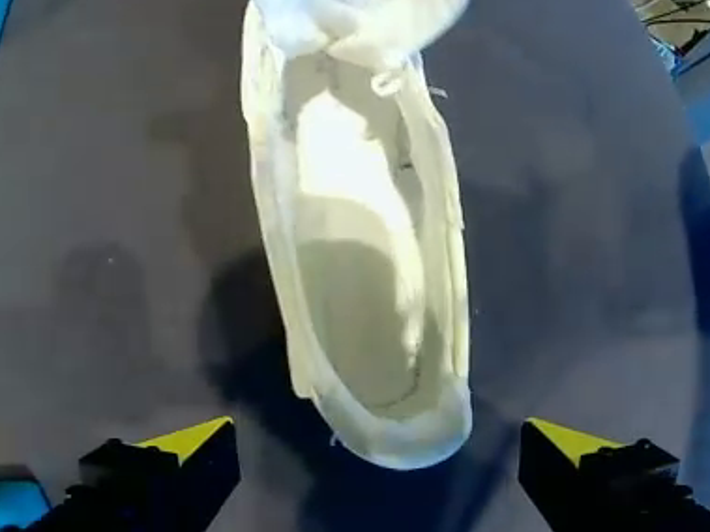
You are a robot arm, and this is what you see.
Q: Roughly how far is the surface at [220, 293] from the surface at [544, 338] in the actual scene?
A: 206 millimetres
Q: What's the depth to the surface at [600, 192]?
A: 245 millimetres
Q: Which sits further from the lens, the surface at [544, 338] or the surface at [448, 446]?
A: the surface at [544, 338]
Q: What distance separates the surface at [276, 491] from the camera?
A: 218 millimetres
